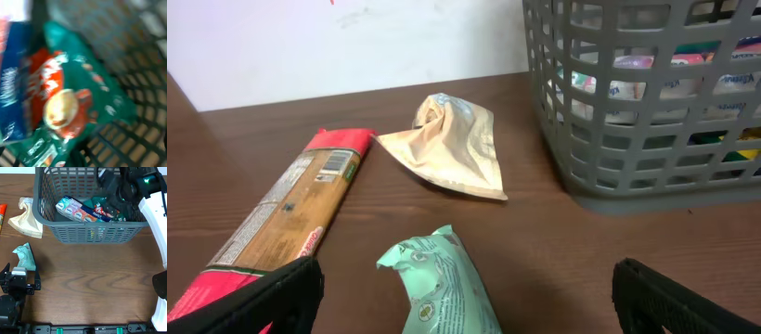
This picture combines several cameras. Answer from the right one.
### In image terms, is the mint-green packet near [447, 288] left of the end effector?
yes

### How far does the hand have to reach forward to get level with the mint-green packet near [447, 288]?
78 mm

